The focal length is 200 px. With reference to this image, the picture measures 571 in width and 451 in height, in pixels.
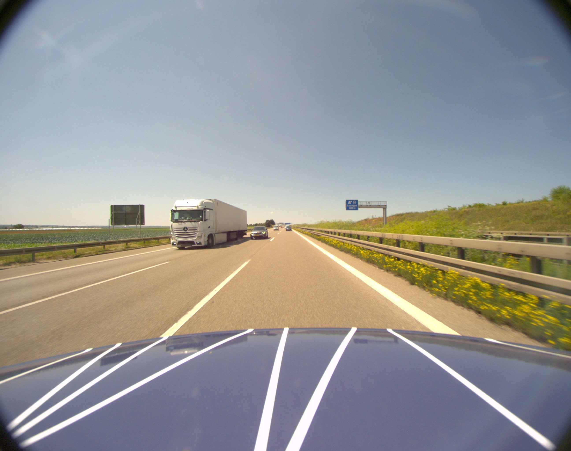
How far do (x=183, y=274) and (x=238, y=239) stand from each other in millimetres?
17857

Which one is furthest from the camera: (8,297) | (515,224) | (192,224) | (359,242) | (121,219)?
(515,224)

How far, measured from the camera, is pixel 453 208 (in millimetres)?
43704

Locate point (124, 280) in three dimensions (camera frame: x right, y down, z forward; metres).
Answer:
(-5.46, 1.76, 6.76)

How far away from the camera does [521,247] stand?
17.2 ft

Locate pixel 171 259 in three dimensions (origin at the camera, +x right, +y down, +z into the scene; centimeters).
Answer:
(-628, 174, 1092)

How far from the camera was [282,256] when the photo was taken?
422 inches

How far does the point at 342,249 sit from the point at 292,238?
47.6 ft

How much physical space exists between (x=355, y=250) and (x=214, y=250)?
394 inches

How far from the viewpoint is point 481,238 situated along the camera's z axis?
5.23 meters

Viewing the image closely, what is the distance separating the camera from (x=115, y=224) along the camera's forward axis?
1980 centimetres

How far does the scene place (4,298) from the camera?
17.0ft

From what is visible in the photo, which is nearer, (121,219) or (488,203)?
(121,219)

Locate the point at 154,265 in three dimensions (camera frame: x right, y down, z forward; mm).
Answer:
(-6109, 1747, 9240)

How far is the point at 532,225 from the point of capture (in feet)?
78.0

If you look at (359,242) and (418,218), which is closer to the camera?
(359,242)

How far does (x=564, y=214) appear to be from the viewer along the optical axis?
22281mm

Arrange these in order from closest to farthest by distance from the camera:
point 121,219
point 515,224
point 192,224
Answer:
point 192,224, point 121,219, point 515,224

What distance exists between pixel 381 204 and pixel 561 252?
54.1 meters

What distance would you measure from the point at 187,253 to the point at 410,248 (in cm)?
1265

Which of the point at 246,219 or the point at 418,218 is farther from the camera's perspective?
the point at 418,218

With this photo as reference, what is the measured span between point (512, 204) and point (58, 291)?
54951mm

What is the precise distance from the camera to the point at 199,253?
13.2m
